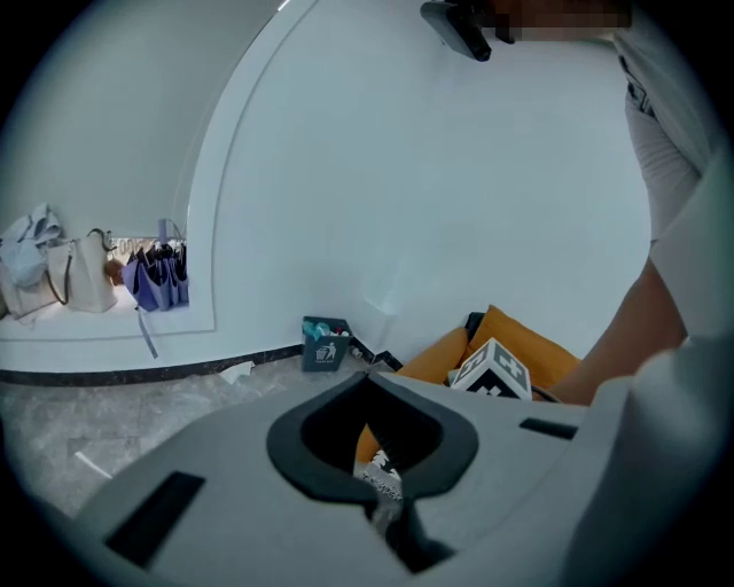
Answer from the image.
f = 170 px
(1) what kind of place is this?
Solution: it's an indoor room with plain pale walls and a grey floor.
(2) How do the point at x=225, y=188 and the point at x=484, y=212 compare, which is closer to the camera?
Solution: The point at x=225, y=188.
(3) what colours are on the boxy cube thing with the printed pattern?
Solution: it's black and white.
(4) distance from camera to the point at x=374, y=243? (Unit: m)
Solution: About 1.17 meters.
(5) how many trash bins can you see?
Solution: there's just one trash bin.
(6) If I'm looking through this camera, how far away is the bin seen at x=325, y=342? (Unit: m)
Solution: About 0.91 meters.
(7) Give me the range from the camera to the point at x=319, y=208. (Unit: m)
Solution: About 0.78 meters.
